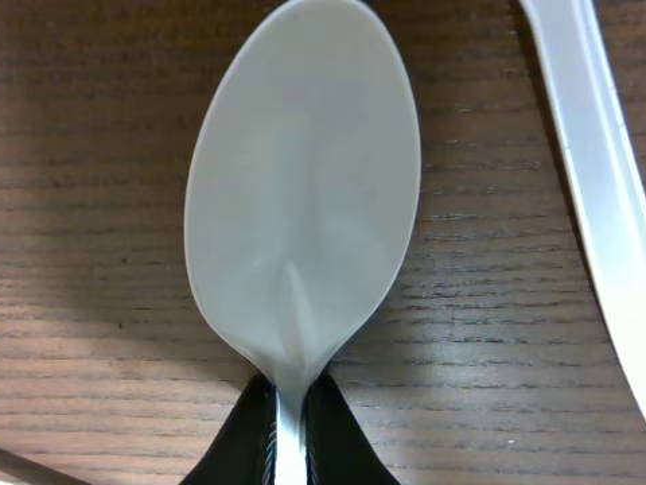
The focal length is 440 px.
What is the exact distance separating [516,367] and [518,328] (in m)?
0.01

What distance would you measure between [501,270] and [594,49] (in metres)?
0.04

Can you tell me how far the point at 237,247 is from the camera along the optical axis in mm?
82

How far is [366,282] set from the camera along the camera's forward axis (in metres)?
0.09

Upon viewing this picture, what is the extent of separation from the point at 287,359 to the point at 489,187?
0.171 feet

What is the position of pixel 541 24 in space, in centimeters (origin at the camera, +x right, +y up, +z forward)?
(3.2, 3.2, 6.8)

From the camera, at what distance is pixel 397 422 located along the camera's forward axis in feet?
0.34

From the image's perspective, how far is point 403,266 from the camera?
0.09 metres

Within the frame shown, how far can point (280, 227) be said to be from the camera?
8.1cm

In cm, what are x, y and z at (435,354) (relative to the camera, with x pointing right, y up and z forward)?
(2.4, -2.4, 9.5)

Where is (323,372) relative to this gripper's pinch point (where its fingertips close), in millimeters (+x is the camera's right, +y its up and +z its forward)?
(9, 6, 1)

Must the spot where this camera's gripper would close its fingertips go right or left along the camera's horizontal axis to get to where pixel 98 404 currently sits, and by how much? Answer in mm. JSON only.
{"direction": "left", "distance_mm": 44}

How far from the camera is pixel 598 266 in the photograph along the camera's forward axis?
0.09 m

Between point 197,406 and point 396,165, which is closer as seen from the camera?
point 396,165

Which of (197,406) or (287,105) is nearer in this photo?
(287,105)

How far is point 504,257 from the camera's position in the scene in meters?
0.09

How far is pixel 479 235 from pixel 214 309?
5.4cm

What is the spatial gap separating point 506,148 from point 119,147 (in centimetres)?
6.8

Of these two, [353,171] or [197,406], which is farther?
[197,406]

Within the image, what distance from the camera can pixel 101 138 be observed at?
0.244 ft

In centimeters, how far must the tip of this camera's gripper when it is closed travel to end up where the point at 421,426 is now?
3.5

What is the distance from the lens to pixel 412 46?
0.230 ft

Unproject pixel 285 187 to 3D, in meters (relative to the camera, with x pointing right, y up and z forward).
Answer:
(-0.007, 0.010, 0.078)

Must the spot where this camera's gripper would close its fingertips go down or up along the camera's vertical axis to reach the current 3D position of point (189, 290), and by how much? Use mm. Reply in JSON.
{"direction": "up", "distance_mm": 24}
